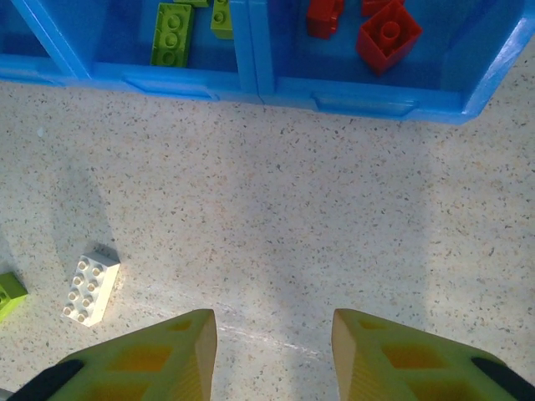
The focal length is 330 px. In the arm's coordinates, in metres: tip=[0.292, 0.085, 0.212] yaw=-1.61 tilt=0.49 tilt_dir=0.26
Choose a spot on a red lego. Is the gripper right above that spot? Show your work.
Red lego: pixel (389, 35)
Where the gripper would land: (308, 244)
Gap right in the image ≈ 0.064 m
Gap up in the image ≈ 0.161 m
Image right, in the arm's axes = (cos(yaw), sin(yaw)) = (cos(-1.61), sin(-1.61)) = (-0.039, -0.999)
Image up, in the arm's axes = (-sin(yaw), cos(yaw)) = (0.999, -0.039)
Move = gap right * image right + gap up * image up = 0.064 * (-0.039, -0.999) + 0.161 * (0.999, -0.039) = (0.158, -0.070) m
Target = tip + move = (0.292, 0.085) + (0.158, -0.070) = (0.450, 0.015) m
Length of the move = sqrt(0.158^2 + (-0.070)^2) = 0.173 m
Lined up (within 0.02 m)? 0.173 >= 0.02, so no
